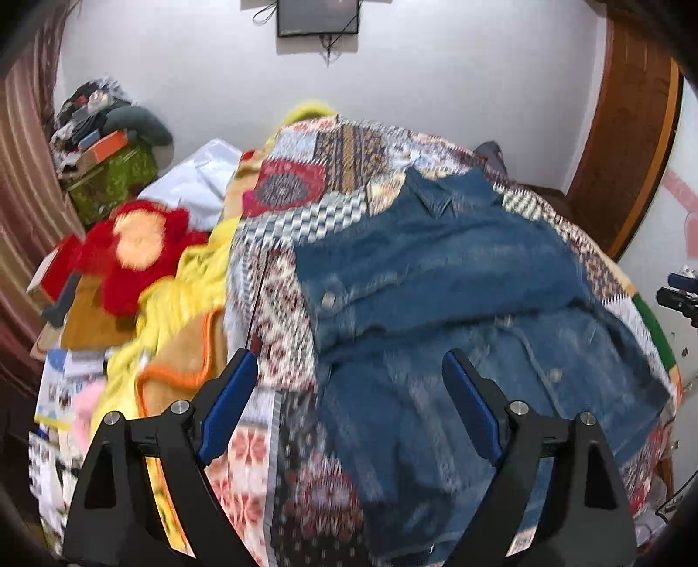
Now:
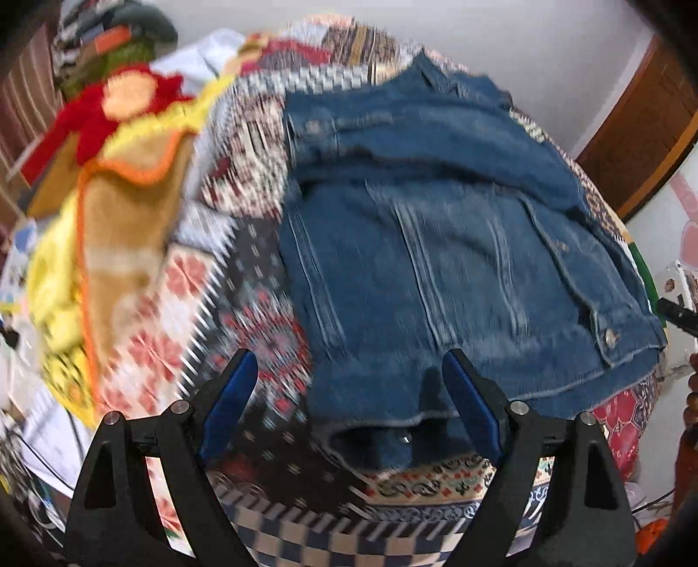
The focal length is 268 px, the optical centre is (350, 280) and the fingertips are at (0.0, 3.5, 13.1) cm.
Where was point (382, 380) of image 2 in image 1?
[412, 523]
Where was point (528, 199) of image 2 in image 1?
[525, 332]
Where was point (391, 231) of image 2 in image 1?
[409, 407]
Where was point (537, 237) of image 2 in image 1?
[533, 374]
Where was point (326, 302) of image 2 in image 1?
[365, 466]
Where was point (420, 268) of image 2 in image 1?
[433, 436]
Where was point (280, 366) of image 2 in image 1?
[338, 509]
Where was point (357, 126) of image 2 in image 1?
[367, 293]
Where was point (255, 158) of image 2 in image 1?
[282, 328]
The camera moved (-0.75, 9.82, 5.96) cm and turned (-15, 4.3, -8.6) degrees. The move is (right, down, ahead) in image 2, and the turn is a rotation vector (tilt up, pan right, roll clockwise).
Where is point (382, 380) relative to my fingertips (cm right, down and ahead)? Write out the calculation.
In image 1: (412, 523)
Lens distortion: too large to triangulate
Depth ≈ 12.5 cm
Right of the camera ≈ 1.6 cm
Down from the camera ≈ 5.0 cm
Offset = (right, down, depth) − fingertips = (1.6, 5.0, 12.5) − (0.0, 3.5, 13.1) = (1.6, 1.5, -0.6) cm
Is that point where the fingertips would close? maybe
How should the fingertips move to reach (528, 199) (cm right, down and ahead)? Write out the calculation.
In image 1: (525, 332)
Lens distortion: too large to triangulate
Depth ≈ 21.6 cm
Right of the camera ≈ 17.9 cm
Down from the camera ≈ -8.1 cm
Offset = (right, down, depth) − fingertips = (17.9, -8.1, 21.6) − (0.0, 3.5, 13.1) = (17.9, -11.6, 8.5) cm
Is that point where the fingertips would close? no
